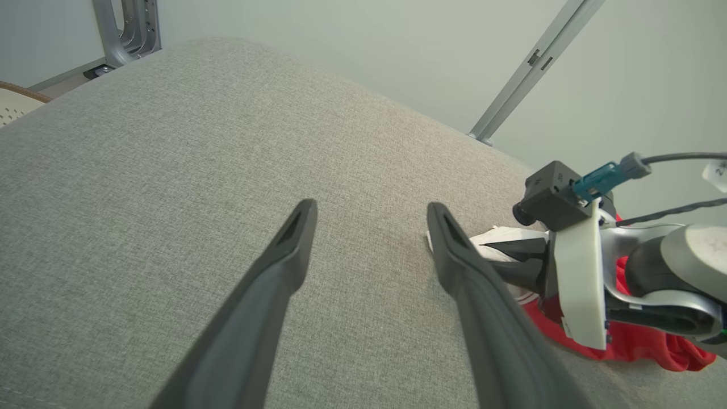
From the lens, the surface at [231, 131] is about 26.8 cm away.
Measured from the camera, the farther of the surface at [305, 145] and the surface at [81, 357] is the surface at [305, 145].
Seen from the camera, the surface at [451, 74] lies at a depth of 69.2 cm.
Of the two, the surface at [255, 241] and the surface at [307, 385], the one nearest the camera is the surface at [307, 385].
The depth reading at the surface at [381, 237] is 24.8 cm.
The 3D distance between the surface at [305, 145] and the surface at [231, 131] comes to 7.2 cm.
